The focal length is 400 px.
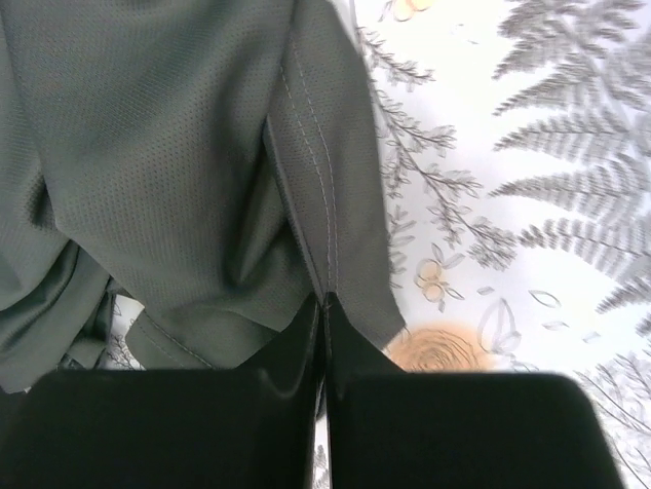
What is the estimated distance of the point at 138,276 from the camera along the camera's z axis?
0.137m

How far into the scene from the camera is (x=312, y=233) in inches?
5.84

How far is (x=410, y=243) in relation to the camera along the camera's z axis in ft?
0.558

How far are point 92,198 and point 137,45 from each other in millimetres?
48

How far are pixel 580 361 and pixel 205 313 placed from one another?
16.2 cm

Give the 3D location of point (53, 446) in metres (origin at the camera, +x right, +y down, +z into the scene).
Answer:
(-0.021, 0.015, 0.030)

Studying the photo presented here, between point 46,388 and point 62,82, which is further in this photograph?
point 62,82

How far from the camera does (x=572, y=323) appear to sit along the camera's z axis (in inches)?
6.60

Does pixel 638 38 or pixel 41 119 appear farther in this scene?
pixel 638 38

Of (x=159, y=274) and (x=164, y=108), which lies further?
(x=159, y=274)

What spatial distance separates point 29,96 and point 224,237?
0.069 m

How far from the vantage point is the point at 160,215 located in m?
0.124

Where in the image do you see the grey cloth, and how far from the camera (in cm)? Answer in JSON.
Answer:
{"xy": [162, 152], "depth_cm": 11.7}

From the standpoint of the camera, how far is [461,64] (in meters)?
0.148

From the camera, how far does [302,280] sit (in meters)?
0.159

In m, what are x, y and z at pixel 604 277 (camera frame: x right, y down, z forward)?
(0.112, 0.013, 0.160)

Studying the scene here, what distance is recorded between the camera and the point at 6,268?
157mm

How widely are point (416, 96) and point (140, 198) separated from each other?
0.105 m
